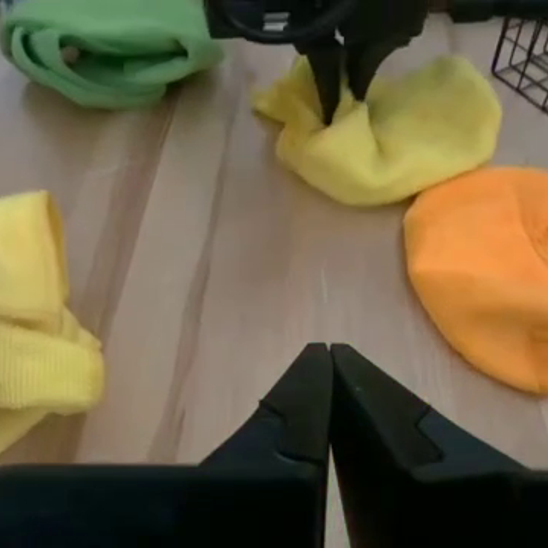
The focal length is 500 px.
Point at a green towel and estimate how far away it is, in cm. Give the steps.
Pixel: (142, 43)
Edges: (5, 54), (221, 54)
Apparent span = 221 - 5 = 216 px
True span ~ 14.8 cm
Distance = focal length * true span / apparent span = 500 * 14.8 / 216 = 34.3 cm
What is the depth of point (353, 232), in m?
0.32
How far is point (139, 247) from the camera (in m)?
0.30
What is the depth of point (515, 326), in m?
0.27
